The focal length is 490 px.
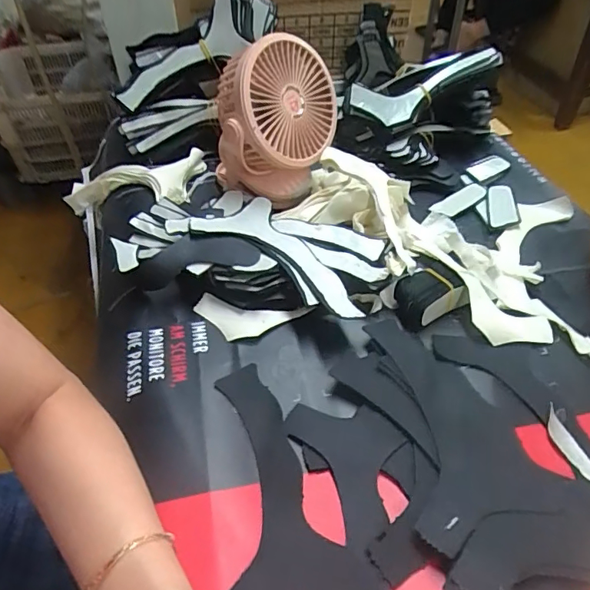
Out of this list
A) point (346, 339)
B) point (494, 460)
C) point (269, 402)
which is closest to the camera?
point (494, 460)

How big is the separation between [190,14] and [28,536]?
0.662m

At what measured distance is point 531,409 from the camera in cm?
37.6

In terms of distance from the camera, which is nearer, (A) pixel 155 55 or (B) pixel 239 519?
(B) pixel 239 519

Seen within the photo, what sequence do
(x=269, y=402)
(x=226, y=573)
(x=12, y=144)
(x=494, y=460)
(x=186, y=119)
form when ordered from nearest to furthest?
(x=226, y=573)
(x=494, y=460)
(x=269, y=402)
(x=186, y=119)
(x=12, y=144)

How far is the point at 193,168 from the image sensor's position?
59.9 centimetres

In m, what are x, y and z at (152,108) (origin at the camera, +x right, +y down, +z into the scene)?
(-0.177, -0.231, 0.610)

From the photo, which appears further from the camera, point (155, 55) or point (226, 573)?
point (155, 55)

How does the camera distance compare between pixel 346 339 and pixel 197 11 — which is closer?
pixel 346 339

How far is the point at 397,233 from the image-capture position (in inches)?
17.88

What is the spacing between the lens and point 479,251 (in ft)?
1.502

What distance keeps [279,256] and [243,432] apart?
0.525 ft

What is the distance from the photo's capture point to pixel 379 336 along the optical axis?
16.33 inches

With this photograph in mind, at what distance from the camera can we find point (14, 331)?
0.301 m

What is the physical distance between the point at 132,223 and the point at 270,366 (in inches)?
9.10

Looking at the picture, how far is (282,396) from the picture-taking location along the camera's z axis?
388 mm

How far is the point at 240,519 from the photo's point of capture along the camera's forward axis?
0.320 m

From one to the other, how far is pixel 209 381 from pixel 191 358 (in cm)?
3.1

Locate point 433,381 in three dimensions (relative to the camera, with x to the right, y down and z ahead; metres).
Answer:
(0.109, 0.068, 0.387)

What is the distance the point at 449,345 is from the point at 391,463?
0.122m

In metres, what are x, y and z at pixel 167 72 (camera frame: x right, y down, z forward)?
(-0.162, -0.282, 0.623)

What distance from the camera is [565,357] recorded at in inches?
16.10

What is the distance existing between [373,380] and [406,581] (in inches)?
5.51
